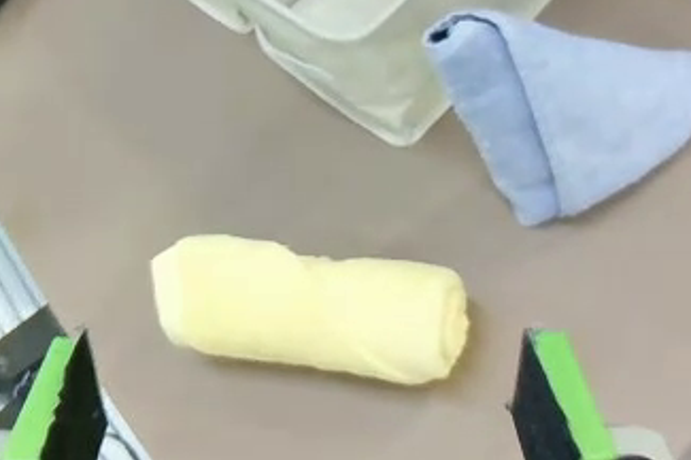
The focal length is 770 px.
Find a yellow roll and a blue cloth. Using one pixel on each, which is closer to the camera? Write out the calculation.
Yellow roll: at (234, 299), depth ≈ 54.1 cm
Blue cloth: at (570, 118), depth ≈ 48.2 cm
Comparison: 48.2 < 54.1
Answer: blue cloth
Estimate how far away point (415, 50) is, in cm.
57.1
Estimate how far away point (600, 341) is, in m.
0.499
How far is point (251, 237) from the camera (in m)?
0.651
